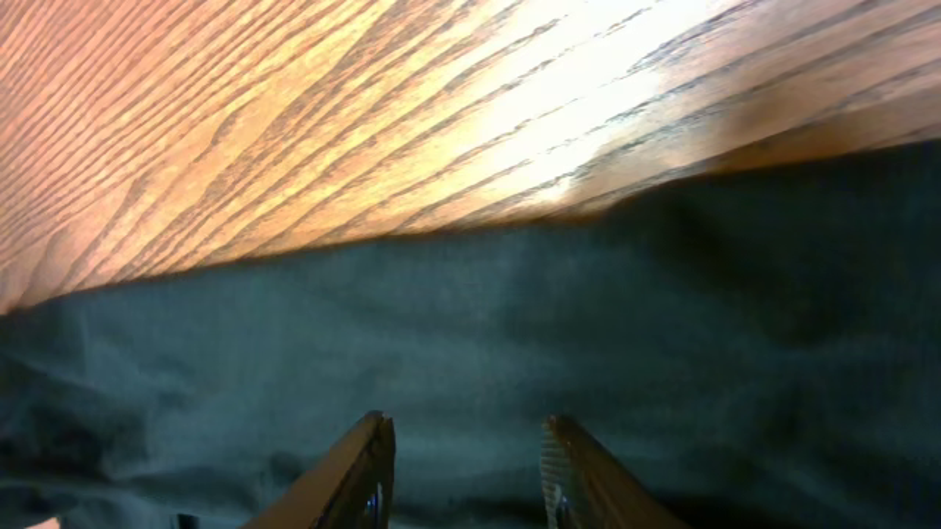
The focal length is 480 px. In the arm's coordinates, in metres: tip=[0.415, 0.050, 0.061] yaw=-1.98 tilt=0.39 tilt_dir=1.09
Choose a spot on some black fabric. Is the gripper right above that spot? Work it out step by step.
Black fabric: pixel (713, 322)
Going straight down, the gripper lands at: (549, 293)
Gap right in the picture ≈ 0.049 m
Gap up in the picture ≈ 0.000 m
Picture right, in the arm's axes = (cos(yaw), sin(yaw)) = (cos(-1.98), sin(-1.98)) = (-0.398, -0.917)
Picture up, in the arm's axes = (-sin(yaw), cos(yaw)) = (0.917, -0.398)
Move = gap right * picture right + gap up * picture up = 0.049 * (-0.398, -0.917) + 0.000 * (0.917, -0.398) = (-0.020, -0.045) m
Goal = tip + move = (0.415, 0.050) + (-0.020, -0.045) = (0.395, 0.005) m
Length of the move = sqrt((-0.020)^2 + (-0.045)^2) = 0.049 m
Lined up (within 0.02 m)? 0.049 >= 0.02, so no
